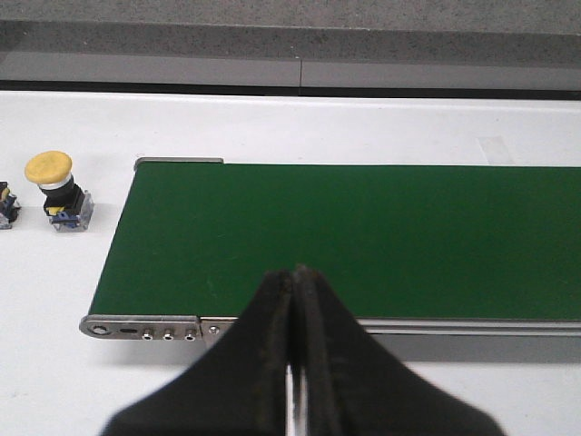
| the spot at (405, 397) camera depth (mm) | 62 |
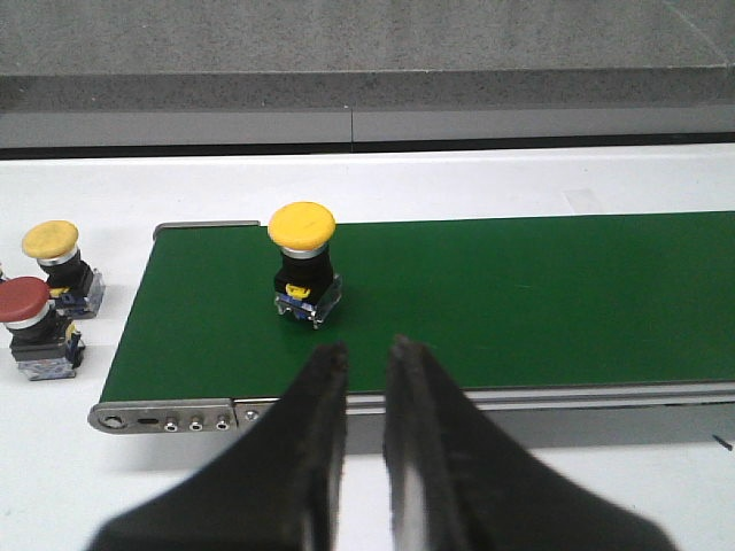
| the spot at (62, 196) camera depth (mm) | 562 |
